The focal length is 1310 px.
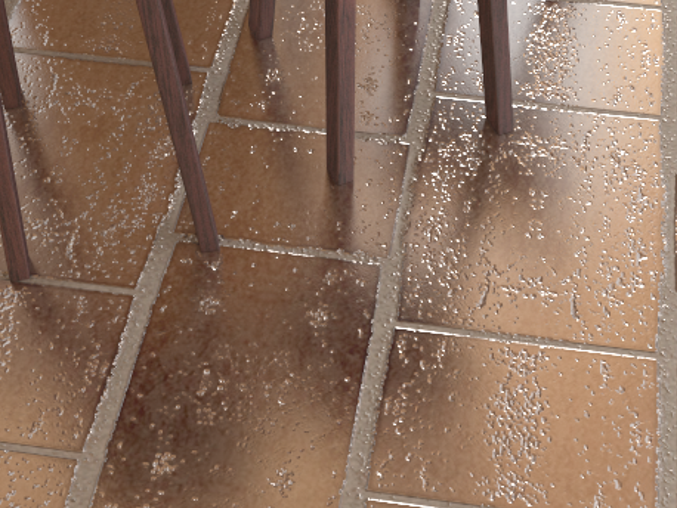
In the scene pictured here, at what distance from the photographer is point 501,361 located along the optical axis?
6.53 feet

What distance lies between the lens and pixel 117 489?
1.87 m

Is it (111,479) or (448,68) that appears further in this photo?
(448,68)

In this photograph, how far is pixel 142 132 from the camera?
2311 mm

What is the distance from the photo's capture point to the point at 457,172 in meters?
2.24

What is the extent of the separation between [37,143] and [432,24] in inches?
30.1

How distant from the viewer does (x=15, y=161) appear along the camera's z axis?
227 centimetres

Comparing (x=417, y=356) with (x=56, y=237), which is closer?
(x=417, y=356)

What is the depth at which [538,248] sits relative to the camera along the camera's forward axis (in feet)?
6.98

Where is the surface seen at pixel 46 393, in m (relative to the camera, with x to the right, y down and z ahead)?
(-0.43, 0.21, 1.97)

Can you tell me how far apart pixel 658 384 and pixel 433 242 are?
430mm

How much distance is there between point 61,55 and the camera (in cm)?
244

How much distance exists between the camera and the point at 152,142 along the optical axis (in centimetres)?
229

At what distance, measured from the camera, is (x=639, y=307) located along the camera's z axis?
2048 millimetres

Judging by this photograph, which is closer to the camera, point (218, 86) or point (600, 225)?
point (600, 225)

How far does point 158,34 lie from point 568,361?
0.78m

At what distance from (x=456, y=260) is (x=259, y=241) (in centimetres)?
32

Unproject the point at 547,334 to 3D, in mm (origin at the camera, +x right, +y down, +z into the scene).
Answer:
(324, 124, 2019)

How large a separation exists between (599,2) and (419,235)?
69cm

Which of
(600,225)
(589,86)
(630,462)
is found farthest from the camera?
(589,86)

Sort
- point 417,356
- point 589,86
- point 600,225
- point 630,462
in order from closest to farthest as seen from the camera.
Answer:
point 630,462
point 417,356
point 600,225
point 589,86

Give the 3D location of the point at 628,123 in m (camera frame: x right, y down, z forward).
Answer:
(0.51, -0.23, 2.30)

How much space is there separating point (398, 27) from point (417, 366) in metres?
0.78
